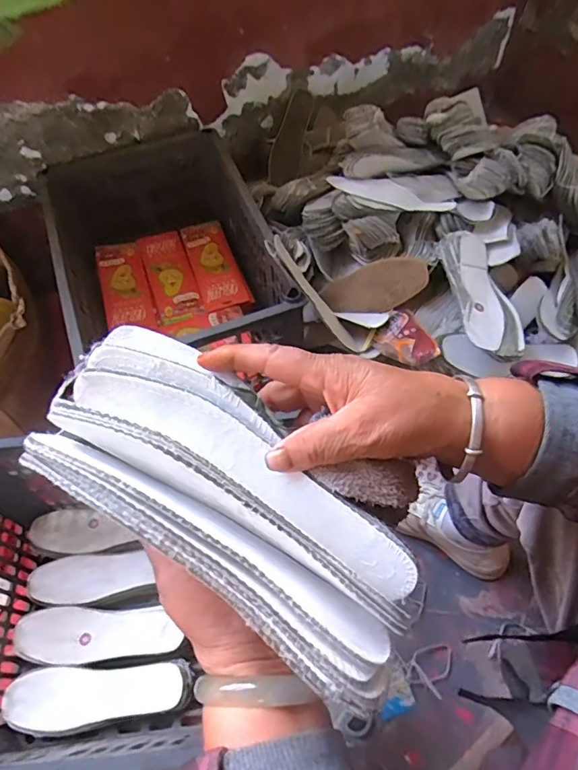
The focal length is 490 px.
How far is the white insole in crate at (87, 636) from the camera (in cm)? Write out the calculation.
Opposite edges: (12, 637), (184, 635)
True span ≈ 24.2 cm
Apparent span = √((184 - 12)² + (637 - 635)²) = 172 px
Depth = focal length × true span / apparent span = 490 × 24.2 / 172 = 68.9 cm
